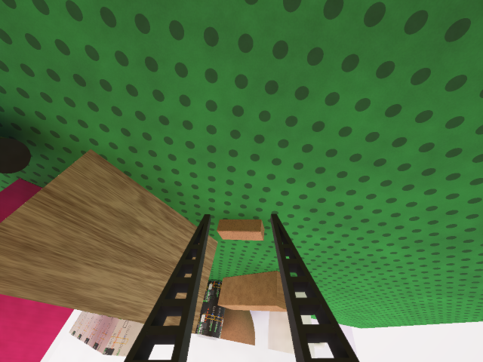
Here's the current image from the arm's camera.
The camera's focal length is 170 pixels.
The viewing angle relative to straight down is 48 degrees.
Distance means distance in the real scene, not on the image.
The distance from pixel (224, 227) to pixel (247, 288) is 23.6 cm.
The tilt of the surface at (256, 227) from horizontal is 89 degrees.
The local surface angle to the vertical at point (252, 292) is 0 degrees.
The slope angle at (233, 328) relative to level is 79 degrees.
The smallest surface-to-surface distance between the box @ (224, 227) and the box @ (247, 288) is 16.9 cm.
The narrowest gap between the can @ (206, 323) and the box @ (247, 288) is 2.5 cm.
